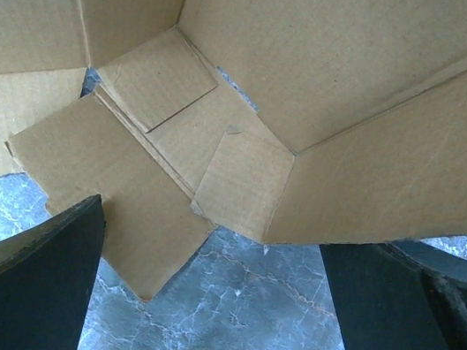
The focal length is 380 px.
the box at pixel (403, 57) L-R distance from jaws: 5.7cm right
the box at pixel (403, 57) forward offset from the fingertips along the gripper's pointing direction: 1.1cm
